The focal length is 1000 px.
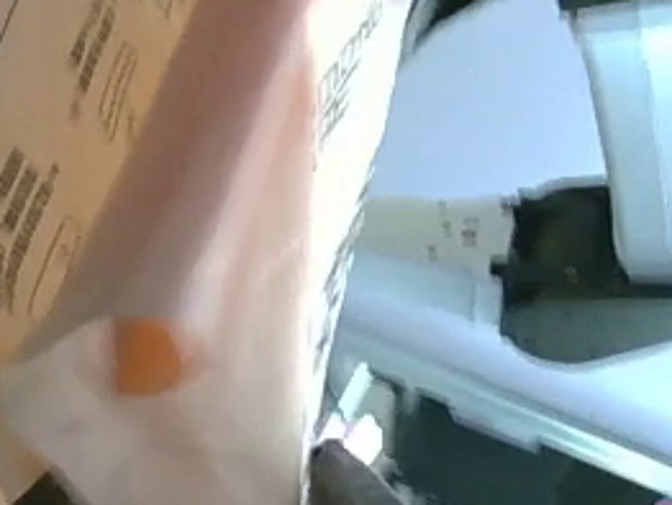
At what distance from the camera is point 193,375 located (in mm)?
111

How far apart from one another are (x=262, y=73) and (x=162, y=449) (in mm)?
51

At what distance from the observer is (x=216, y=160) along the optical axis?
12.1cm

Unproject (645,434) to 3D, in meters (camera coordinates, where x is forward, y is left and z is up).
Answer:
(1.007, -0.300, -0.180)

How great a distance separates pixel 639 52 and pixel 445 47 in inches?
18.52

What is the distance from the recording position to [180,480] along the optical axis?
110 millimetres

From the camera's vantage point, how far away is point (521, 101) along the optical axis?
91.0 cm

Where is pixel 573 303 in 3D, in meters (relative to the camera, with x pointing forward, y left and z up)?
(0.566, -0.129, -0.029)

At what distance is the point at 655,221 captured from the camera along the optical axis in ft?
1.71

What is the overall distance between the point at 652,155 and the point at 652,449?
0.60m

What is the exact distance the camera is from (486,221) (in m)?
0.60

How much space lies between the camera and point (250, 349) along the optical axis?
0.12 m

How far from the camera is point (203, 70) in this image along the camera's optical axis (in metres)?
0.13

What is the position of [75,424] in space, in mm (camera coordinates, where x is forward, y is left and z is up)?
(105, 28, -19)

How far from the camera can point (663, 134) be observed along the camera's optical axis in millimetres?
475

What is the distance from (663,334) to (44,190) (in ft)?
1.51

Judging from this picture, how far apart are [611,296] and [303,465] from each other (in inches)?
18.14
